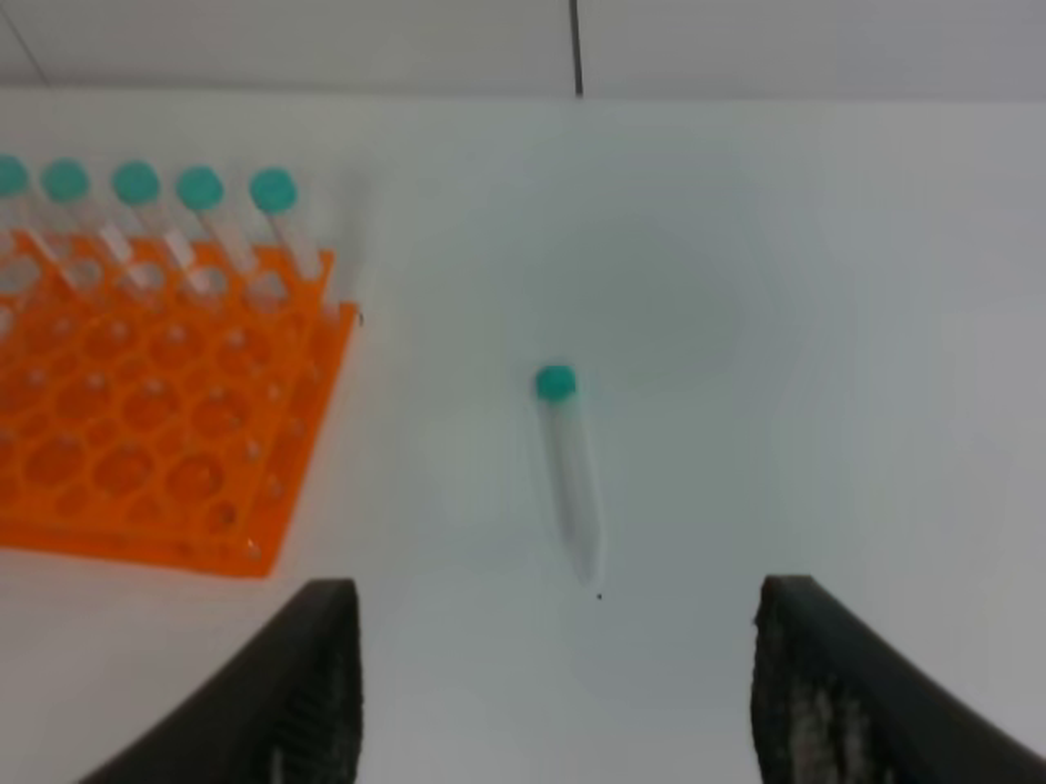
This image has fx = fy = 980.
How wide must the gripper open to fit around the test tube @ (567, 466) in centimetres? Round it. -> ~2cm
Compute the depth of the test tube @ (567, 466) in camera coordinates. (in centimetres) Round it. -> ~49cm
